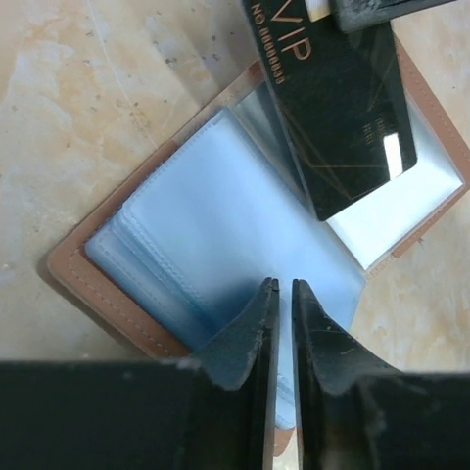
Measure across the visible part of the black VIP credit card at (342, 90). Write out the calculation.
Physical size ≈ 4.7 cm
Edges: (279, 111), (399, 73)
Size in pixels = √((399 − 279)² + (111 − 73)²) = 126 px
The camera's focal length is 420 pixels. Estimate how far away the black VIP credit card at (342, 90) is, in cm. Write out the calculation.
Depth = focal length × physical size ÷ size in pixels = 420 × 4.7 ÷ 126 = 15.7 cm
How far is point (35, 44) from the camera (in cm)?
12.2
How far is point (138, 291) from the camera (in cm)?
12.0
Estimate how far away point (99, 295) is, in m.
0.120
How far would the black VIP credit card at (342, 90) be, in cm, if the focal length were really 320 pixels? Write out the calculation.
Depth = focal length × physical size ÷ size in pixels = 320 × 4.7 ÷ 126 = 11.9 cm
